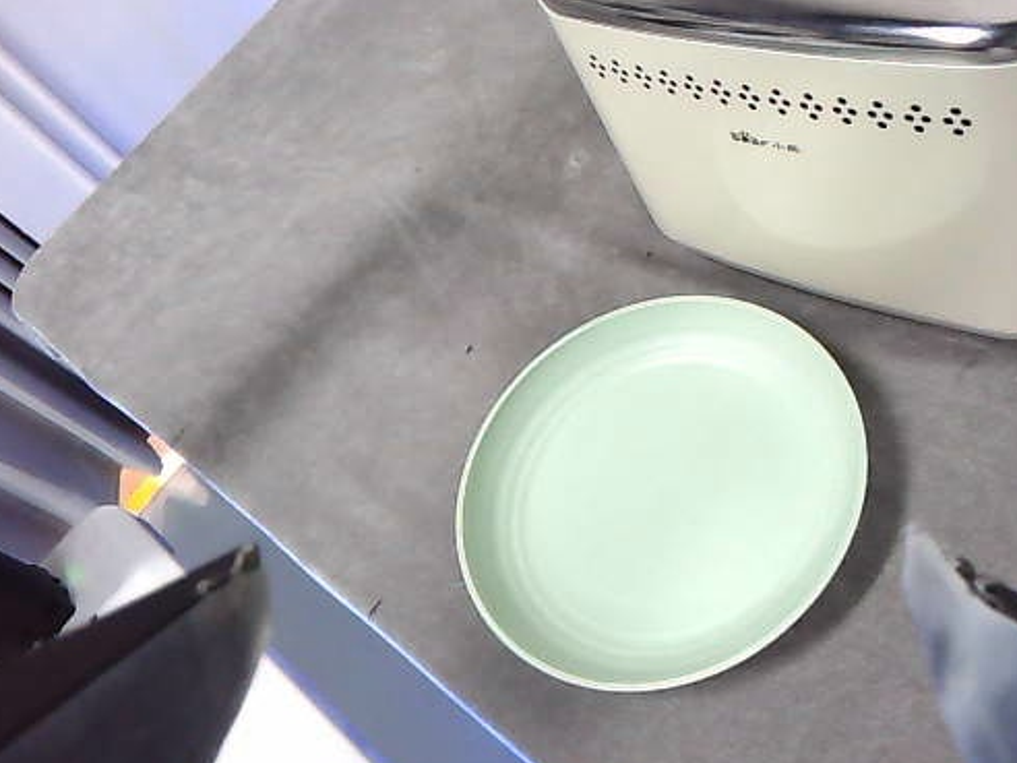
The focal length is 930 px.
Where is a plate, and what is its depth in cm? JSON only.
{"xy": [666, 486], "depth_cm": 44.5}
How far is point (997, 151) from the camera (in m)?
0.313
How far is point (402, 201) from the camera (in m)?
0.652
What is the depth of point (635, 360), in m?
0.488
